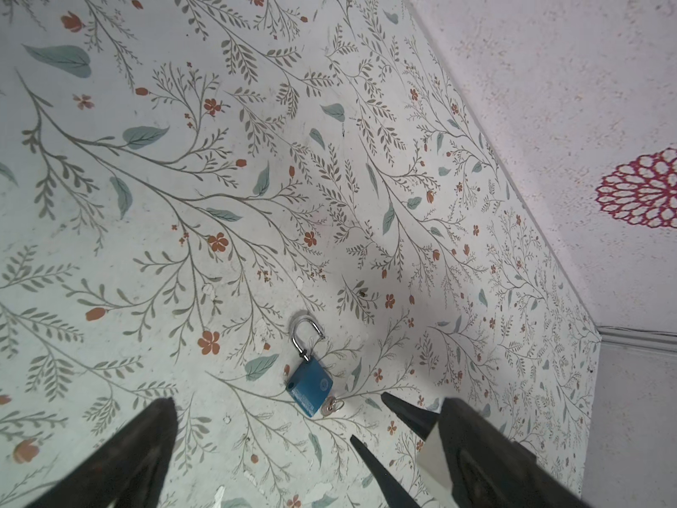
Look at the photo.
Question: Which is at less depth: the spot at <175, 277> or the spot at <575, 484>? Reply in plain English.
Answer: Between the spot at <175, 277> and the spot at <575, 484>, the one that comes first in depth is the spot at <175, 277>.

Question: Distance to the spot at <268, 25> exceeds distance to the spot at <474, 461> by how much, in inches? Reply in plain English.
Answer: The depth offset of the spot at <268, 25> relative to the spot at <474, 461> is 7.0 in.

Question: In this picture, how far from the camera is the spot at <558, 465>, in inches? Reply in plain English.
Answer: In this image, the depth of the spot at <558, 465> is roughly 24.3 in.

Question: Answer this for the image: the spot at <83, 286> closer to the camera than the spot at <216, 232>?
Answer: Yes

